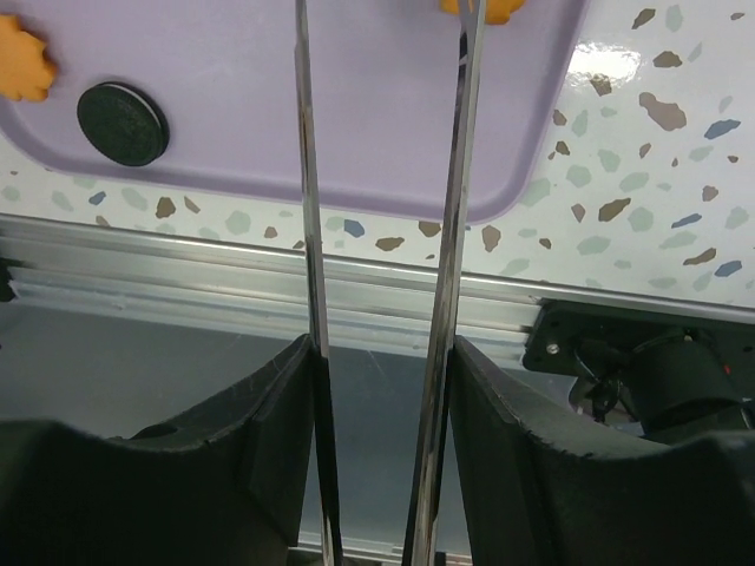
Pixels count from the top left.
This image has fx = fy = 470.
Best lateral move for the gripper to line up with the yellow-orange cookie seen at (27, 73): left.
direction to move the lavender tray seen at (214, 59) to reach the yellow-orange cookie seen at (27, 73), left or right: left
